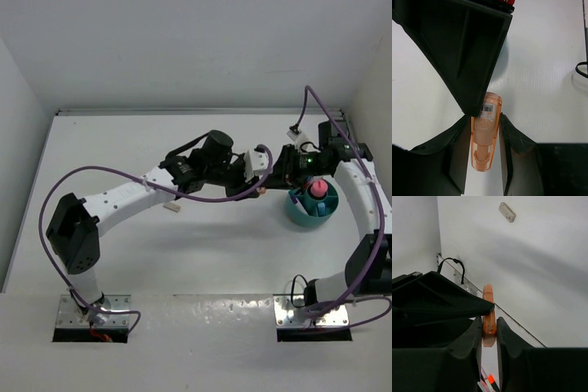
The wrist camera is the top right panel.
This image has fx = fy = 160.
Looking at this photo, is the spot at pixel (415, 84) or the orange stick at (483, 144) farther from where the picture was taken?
I'd go with the spot at pixel (415, 84).

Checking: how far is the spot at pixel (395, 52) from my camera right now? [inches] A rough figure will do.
I'd estimate 17 in.

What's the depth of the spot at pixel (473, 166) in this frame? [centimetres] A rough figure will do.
It's roughly 16 cm from the lens.

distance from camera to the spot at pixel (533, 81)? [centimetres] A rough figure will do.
Approximately 38 cm.

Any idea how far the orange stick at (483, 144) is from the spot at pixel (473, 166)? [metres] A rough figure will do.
About 0.03 m, straight-line.

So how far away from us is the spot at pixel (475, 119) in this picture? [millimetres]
Looks like 140 mm.

